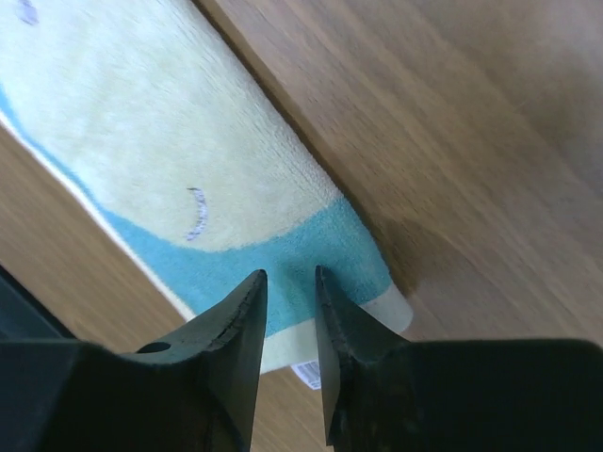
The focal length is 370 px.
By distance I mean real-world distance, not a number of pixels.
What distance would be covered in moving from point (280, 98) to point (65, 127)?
113 millimetres

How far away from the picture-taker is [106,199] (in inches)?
7.46

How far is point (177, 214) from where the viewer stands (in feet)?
0.58

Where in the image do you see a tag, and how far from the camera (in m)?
(306, 376), 0.200 m

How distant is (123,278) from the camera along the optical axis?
226mm

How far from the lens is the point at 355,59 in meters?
0.12

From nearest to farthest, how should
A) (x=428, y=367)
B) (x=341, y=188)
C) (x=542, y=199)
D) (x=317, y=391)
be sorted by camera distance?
(x=428, y=367) → (x=542, y=199) → (x=341, y=188) → (x=317, y=391)

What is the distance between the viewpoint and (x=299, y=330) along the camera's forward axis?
18.1cm

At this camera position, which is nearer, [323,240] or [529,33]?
[529,33]

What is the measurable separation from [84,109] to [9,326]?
25.1cm

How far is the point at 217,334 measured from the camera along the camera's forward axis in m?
0.08

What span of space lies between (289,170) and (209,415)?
9.7 cm

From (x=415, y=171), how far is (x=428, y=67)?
34 millimetres

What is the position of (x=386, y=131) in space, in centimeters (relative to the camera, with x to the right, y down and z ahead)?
(2.9, -3.4, 12.9)

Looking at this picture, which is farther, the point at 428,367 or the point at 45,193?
the point at 45,193

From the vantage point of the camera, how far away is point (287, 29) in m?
0.13

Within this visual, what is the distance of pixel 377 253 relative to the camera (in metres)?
0.15

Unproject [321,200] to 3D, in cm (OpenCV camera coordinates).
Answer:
(0.7, -1.1, 14.5)
